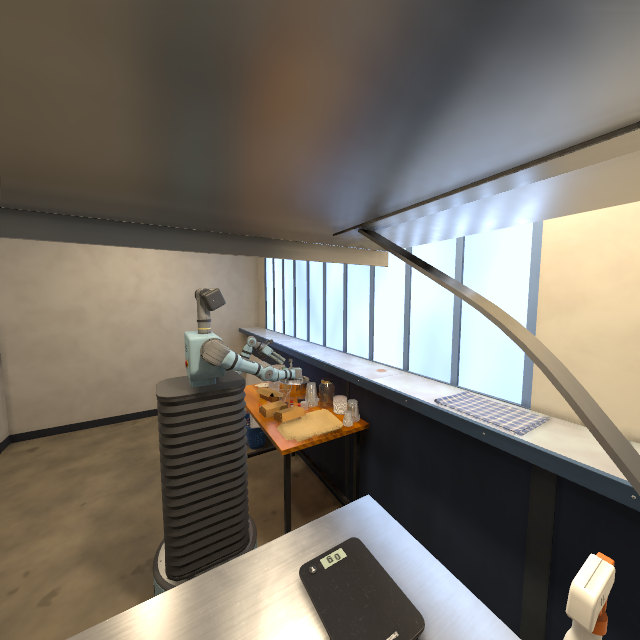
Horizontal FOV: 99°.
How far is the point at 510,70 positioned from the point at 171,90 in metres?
0.10

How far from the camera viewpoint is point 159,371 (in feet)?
11.42

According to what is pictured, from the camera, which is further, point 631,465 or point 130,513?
point 130,513

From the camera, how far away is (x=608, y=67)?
7.7cm

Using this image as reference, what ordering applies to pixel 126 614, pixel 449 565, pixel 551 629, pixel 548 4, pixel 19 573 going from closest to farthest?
pixel 548 4
pixel 126 614
pixel 551 629
pixel 449 565
pixel 19 573

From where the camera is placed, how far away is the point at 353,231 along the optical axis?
0.848 feet

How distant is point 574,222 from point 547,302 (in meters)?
0.29

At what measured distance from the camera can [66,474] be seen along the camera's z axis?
233.6 cm

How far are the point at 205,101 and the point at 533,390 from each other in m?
1.38

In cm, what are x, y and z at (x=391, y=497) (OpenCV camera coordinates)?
(40.8, 101.4, 153.9)

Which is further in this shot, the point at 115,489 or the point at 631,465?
the point at 115,489

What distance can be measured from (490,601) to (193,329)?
143.81 inches

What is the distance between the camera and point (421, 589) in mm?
575

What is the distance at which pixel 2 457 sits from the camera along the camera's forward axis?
2584 millimetres

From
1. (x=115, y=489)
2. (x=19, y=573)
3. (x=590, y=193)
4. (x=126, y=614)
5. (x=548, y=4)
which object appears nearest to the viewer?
(x=548, y=4)

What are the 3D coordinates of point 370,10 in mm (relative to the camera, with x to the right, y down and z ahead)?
(12, -71, 62)

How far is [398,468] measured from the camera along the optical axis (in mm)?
1482

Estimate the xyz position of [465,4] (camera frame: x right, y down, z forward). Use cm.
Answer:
(3.3, -7.1, 6.1)

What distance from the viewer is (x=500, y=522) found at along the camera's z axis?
1.03m

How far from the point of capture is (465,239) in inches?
51.53

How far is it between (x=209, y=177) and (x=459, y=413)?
1180 millimetres

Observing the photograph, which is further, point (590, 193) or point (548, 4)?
point (590, 193)

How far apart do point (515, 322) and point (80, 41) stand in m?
0.21
